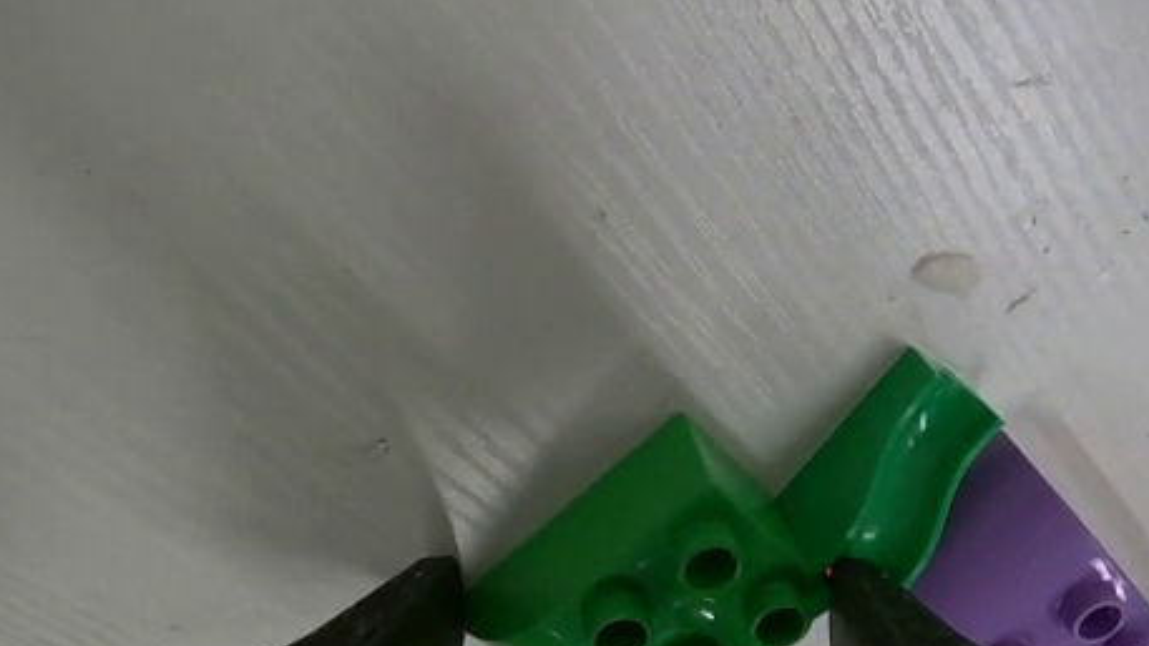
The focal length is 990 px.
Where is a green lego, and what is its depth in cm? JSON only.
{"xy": [871, 496], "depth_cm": 14.1}
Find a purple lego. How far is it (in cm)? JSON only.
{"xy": [1022, 581], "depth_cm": 15.1}
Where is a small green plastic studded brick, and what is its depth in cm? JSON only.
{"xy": [665, 581], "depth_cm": 13.5}
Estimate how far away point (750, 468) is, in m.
0.149
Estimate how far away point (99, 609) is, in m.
0.139
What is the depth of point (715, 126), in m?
0.120
